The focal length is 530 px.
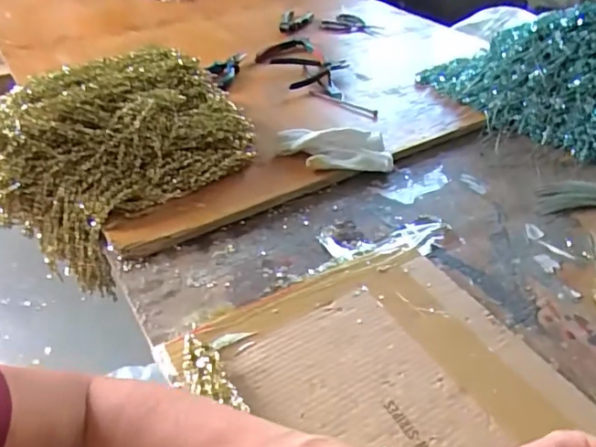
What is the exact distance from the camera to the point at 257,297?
560 mm

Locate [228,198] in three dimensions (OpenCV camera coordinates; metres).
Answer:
(-0.087, -0.032, 0.681)

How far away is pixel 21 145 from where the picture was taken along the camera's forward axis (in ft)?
2.079

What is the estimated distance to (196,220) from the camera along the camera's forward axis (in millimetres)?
640

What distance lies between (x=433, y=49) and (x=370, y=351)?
0.921 metres

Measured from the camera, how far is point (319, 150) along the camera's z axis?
0.724 meters

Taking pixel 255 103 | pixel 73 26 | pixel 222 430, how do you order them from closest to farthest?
pixel 222 430 < pixel 255 103 < pixel 73 26

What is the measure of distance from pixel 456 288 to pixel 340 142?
0.283 meters

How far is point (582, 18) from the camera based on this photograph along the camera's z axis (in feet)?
2.384

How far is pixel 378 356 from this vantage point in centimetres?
48.8

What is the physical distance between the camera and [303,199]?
69.6 cm

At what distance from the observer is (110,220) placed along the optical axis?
62.5 cm

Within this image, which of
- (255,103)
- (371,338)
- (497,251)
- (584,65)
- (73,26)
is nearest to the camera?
(371,338)

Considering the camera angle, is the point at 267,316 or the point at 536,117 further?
the point at 536,117

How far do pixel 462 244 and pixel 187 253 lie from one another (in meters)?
0.319

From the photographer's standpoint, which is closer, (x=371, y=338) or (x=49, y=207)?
(x=371, y=338)

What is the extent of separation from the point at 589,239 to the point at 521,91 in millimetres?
283

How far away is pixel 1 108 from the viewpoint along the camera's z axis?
0.670 metres

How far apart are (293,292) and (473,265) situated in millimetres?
206

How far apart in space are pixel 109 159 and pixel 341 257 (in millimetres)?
305

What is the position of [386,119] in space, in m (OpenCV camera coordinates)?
(0.143, -0.168, 0.837)

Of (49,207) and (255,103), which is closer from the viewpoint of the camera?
(49,207)

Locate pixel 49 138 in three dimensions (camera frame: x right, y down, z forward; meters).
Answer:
(-0.287, -0.100, 0.639)
